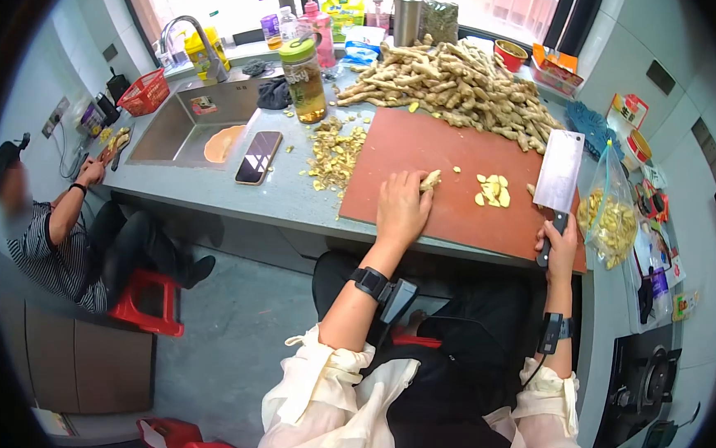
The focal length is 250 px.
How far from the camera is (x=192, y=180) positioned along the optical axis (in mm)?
535

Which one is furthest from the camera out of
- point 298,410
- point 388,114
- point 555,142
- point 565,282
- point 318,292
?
point 318,292

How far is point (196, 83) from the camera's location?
77.5 centimetres

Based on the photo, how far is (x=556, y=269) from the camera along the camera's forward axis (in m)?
0.326

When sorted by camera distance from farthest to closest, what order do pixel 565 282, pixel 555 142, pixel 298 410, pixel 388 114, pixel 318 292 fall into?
pixel 318 292, pixel 388 114, pixel 555 142, pixel 565 282, pixel 298 410

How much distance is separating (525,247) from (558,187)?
0.455ft

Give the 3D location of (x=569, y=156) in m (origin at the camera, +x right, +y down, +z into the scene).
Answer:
(0.405, -0.132, 0.347)

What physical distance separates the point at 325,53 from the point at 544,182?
670 millimetres

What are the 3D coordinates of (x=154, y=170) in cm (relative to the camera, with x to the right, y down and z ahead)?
(-60.0, -15.6, 54.9)

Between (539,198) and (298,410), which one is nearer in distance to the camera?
(298,410)

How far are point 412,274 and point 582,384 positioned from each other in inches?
37.62

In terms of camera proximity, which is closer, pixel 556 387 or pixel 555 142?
pixel 556 387

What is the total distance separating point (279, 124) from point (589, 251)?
808mm

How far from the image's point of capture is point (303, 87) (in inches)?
18.42

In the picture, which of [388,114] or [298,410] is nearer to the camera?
[298,410]

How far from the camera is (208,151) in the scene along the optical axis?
2.595 ft

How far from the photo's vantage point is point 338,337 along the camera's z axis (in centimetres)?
30.7

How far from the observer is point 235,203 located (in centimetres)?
49.4

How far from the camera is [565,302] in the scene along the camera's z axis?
308 millimetres

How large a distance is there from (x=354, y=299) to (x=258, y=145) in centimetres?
41.3

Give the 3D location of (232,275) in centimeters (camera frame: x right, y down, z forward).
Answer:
(-68.5, 27.6, 123.8)

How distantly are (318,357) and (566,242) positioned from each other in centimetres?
43.0

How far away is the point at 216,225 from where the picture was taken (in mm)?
1315
